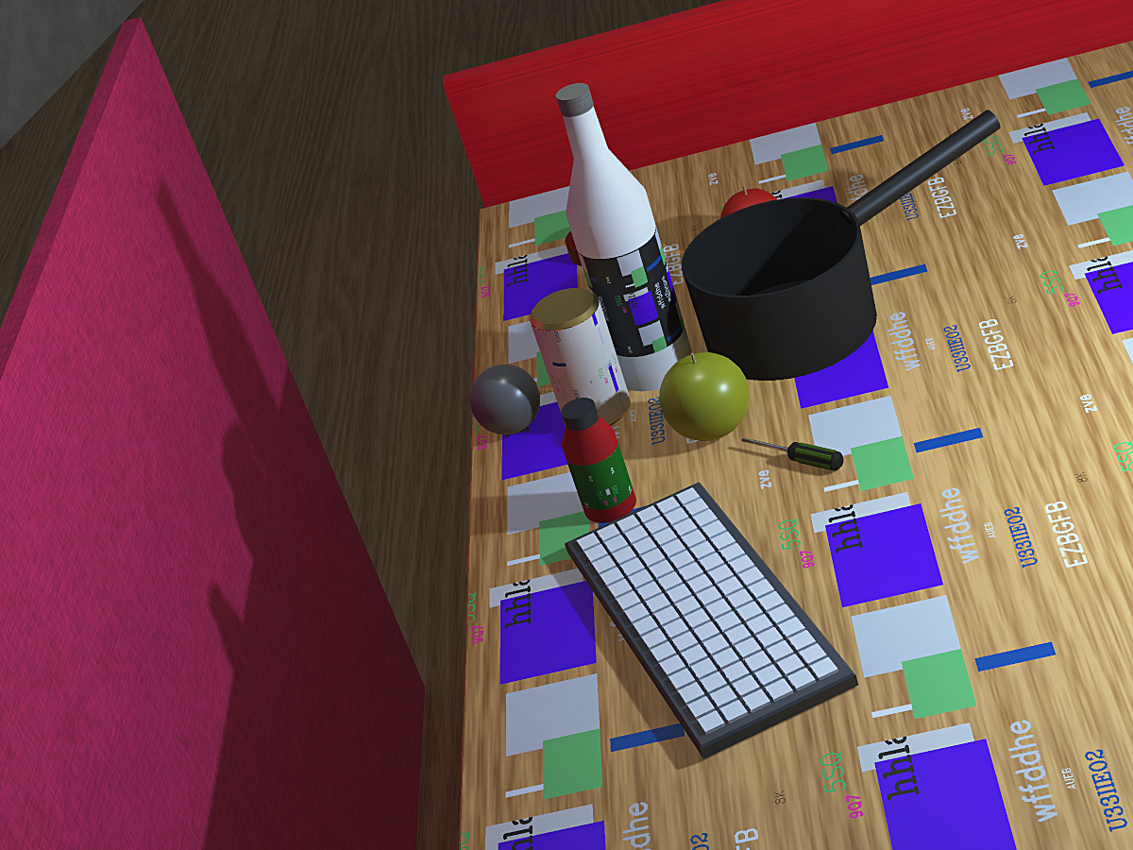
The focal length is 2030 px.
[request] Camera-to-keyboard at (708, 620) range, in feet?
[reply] 5.3 ft.
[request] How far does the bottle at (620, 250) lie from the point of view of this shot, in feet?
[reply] 6.0 ft.
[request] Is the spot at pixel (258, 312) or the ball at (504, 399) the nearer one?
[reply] The ball at (504, 399).
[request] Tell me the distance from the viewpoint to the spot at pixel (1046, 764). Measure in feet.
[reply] 4.6 ft.
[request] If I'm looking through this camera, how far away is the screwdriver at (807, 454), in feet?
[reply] 5.7 ft.
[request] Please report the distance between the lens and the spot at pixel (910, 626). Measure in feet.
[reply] 5.1 ft.
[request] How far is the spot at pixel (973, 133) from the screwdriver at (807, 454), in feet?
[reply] 1.3 ft.
